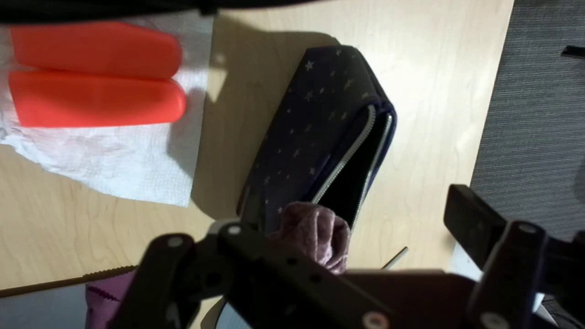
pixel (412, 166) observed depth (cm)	34.5
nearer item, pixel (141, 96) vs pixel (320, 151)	pixel (320, 151)
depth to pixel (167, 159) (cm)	29.4
